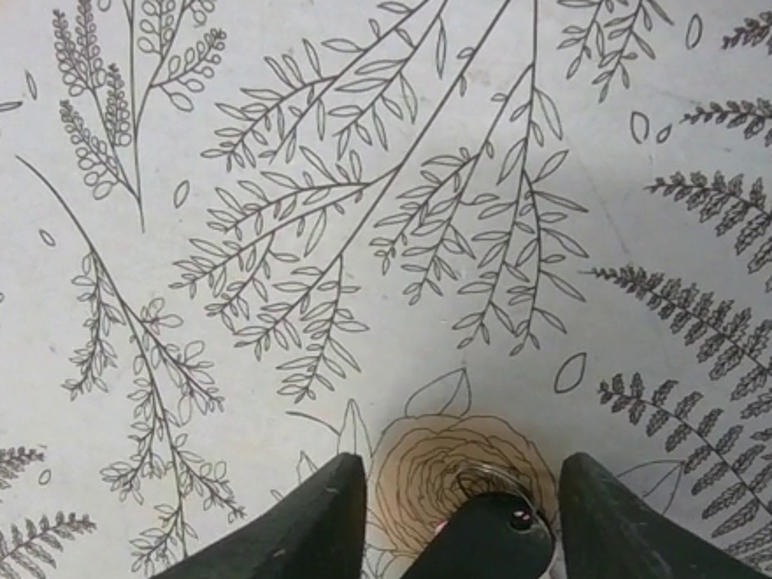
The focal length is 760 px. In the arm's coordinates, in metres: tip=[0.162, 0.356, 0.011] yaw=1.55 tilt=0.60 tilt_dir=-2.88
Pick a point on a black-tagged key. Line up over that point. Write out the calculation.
Black-tagged key: at (486, 555)
Going straight down, the gripper lands at: (467, 455)
Offset right in the image ≈ 0.005 m
Offset up in the image ≈ -0.019 m
Image right, in the arm's axes = (cos(yaw), sin(yaw)) = (cos(1.55), sin(1.55)) = (0.021, 1.000)
Image up, in the arm's axes = (-sin(yaw), cos(yaw)) = (-1.000, 0.021)
Move = offset right × image right + offset up × image up = 0.005 × (0.021, 1.000) + (-0.019) × (-1.000, 0.021) = (0.019, 0.005) m
New position = tip + move = (0.162, 0.356) + (0.019, 0.005) = (0.181, 0.361) m
Distance to move = √(0.019² + 0.005²) = 0.01965 m
Lined up before moving (within 0.02 m)? 0.01965 < 0.02, so yes
